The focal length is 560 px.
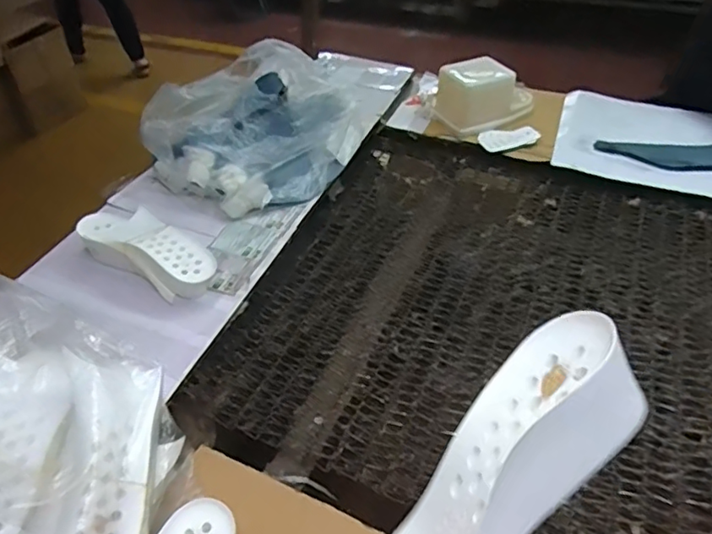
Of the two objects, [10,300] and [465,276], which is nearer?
[10,300]

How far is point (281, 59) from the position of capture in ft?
3.602

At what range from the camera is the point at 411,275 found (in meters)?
0.863

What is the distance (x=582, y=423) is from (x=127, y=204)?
0.793 meters

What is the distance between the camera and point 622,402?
285 millimetres

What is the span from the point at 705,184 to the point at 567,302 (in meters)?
0.372

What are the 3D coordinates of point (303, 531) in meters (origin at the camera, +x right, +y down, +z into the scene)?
(-0.050, 0.252, 0.536)

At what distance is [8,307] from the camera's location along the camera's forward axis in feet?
1.667

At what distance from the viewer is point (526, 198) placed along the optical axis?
0.993m

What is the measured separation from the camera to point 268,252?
0.807 meters

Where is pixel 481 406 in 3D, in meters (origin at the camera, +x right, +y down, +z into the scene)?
(0.070, 0.078, 0.322)

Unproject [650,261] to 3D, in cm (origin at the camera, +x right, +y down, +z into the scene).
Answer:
(43.1, -0.8, 86.9)

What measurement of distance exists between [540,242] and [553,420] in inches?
26.52

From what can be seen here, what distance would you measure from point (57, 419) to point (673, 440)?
63.3 cm

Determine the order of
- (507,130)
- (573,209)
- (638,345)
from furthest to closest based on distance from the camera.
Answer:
(507,130)
(573,209)
(638,345)

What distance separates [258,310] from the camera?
79.4 cm

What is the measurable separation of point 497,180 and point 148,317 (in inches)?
25.80

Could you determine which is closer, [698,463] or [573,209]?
[698,463]

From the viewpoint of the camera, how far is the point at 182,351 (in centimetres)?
63.8

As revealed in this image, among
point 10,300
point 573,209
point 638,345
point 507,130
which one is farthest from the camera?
point 507,130

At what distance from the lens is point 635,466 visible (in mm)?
629

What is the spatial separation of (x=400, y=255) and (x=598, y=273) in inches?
11.27

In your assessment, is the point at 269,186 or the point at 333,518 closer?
the point at 333,518
